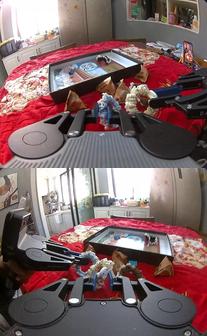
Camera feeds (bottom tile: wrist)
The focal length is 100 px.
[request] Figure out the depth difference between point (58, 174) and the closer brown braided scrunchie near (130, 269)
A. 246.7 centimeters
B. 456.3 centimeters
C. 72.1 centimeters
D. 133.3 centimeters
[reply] A
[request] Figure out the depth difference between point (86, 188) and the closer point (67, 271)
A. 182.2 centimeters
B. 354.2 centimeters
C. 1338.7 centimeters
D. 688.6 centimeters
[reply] A
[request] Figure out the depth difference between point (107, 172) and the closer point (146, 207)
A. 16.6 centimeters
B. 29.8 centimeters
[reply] B
